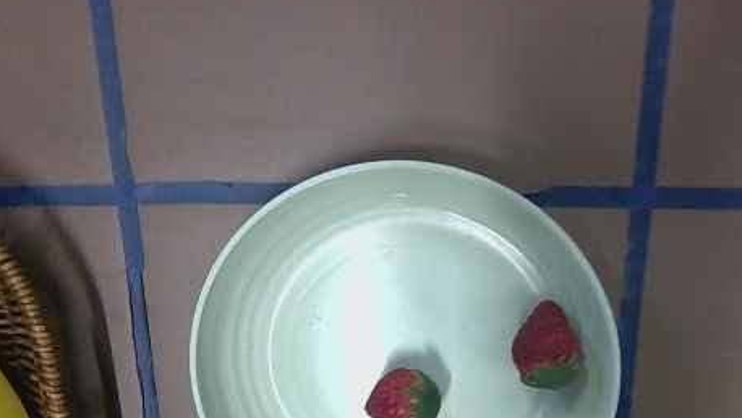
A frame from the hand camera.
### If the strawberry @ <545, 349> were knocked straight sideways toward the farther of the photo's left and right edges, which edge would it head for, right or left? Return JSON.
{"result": "left"}

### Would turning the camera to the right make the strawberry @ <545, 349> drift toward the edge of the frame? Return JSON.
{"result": "no"}

